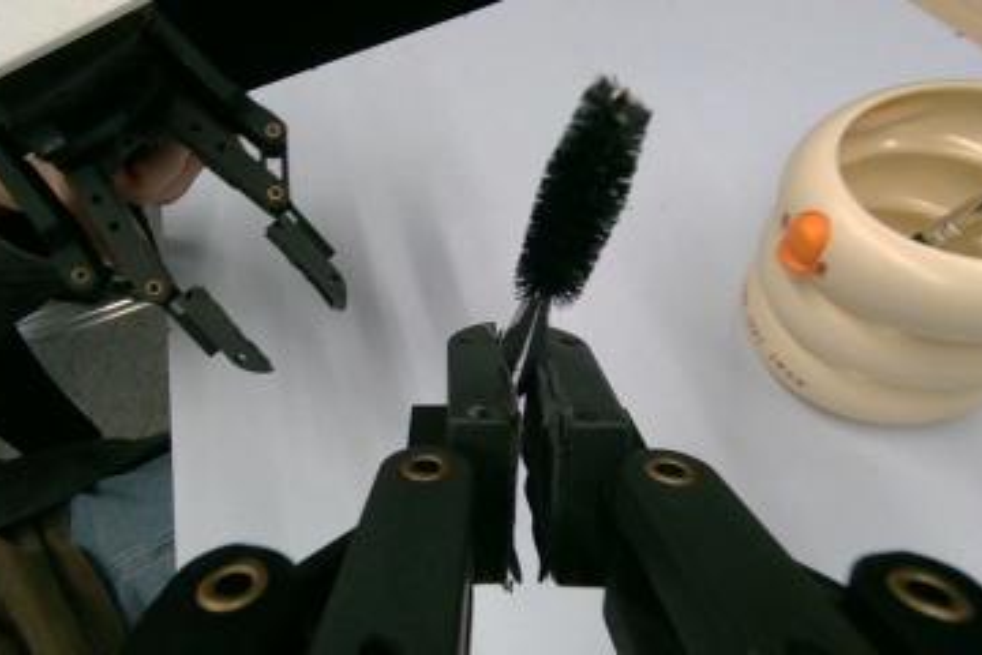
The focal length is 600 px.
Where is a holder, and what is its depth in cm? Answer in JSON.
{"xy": [882, 315], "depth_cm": 18.8}
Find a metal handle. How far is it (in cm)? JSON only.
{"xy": [980, 211], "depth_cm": 20.0}
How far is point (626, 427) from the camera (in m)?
0.076
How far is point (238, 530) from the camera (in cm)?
27.8
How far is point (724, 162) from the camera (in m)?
0.336
